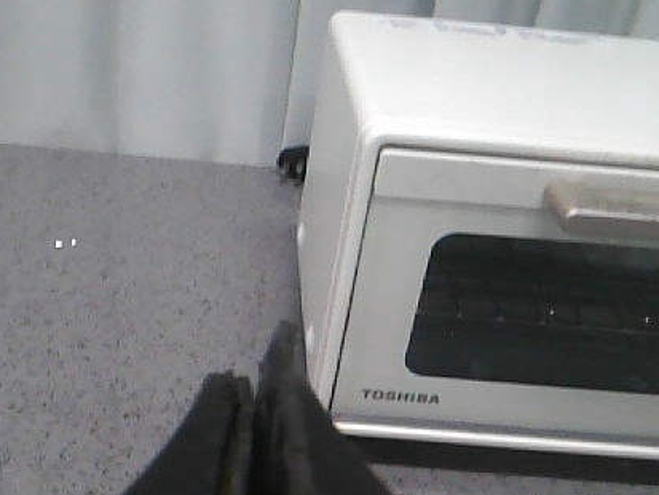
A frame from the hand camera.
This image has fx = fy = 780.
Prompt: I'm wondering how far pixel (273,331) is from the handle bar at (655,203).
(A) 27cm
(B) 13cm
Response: (A) 27cm

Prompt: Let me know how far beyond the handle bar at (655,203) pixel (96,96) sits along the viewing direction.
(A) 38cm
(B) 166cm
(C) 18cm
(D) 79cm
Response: (A) 38cm

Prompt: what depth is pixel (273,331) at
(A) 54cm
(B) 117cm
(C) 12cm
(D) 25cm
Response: (A) 54cm

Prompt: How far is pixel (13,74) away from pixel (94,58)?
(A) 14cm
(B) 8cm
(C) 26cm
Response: (B) 8cm

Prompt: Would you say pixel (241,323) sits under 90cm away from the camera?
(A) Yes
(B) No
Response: (A) Yes

